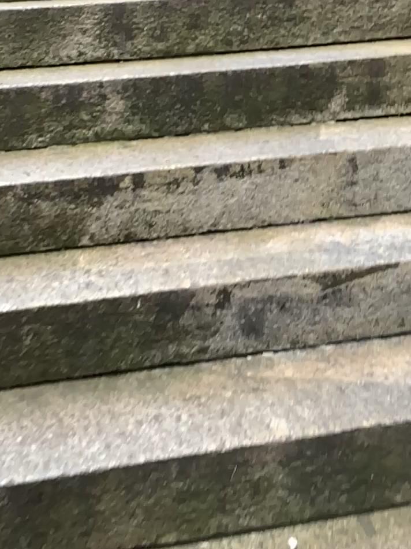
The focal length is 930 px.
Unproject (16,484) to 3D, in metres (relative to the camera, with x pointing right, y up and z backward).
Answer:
(-0.30, -0.33, -1.47)

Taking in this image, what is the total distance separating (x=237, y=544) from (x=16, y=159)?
1003 millimetres

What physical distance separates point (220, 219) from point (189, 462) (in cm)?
70

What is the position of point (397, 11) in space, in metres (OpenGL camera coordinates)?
(0.58, 0.80, -2.83)

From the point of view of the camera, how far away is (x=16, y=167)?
2.04m

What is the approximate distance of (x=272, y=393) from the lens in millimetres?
1743

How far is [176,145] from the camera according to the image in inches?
84.3

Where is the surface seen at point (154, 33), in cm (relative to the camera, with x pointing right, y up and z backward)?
(-14, 69, -260)

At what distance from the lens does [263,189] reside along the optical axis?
213cm

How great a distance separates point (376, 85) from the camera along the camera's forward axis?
98.4 inches

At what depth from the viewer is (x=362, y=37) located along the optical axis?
111 inches

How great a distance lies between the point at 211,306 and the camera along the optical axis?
183 centimetres

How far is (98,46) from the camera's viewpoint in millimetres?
2507

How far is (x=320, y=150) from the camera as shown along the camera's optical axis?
7.03 ft
